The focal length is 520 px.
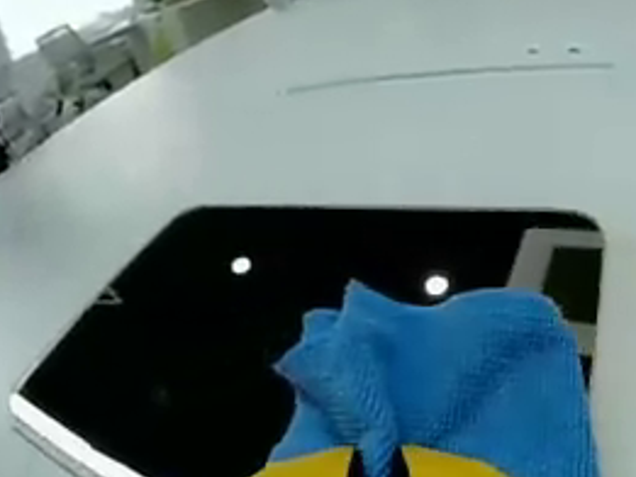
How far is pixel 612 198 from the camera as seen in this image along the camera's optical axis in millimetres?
199

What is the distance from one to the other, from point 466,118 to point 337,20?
0.49 metres

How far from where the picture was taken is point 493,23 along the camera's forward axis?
48.3 centimetres

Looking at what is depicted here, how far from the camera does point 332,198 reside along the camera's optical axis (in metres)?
0.28

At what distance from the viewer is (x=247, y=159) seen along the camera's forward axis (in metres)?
0.36

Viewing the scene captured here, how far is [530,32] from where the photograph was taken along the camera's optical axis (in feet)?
1.39

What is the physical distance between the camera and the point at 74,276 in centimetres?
30.0

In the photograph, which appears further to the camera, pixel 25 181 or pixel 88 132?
pixel 88 132

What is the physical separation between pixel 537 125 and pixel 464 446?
22.2 centimetres

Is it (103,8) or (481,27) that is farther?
(103,8)

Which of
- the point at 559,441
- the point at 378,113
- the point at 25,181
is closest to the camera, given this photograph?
the point at 559,441

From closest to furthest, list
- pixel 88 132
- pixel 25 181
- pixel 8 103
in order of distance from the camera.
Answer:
pixel 25 181
pixel 88 132
pixel 8 103

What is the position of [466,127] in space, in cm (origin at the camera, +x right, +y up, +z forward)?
(9.0, 6.8, 29.9)

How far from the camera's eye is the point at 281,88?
1.619 feet

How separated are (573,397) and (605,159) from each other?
0.529 feet

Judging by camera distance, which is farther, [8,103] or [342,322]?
[8,103]

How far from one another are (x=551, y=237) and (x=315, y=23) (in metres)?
0.68

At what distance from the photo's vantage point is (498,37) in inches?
17.11

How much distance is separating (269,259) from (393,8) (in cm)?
58.9

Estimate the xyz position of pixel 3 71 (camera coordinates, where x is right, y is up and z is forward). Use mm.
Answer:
(-2924, 1496, 3901)

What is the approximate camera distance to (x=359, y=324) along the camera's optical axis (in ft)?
0.45

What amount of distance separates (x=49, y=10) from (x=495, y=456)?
5372mm

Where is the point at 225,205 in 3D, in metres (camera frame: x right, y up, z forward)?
(-0.054, 0.019, 0.296)
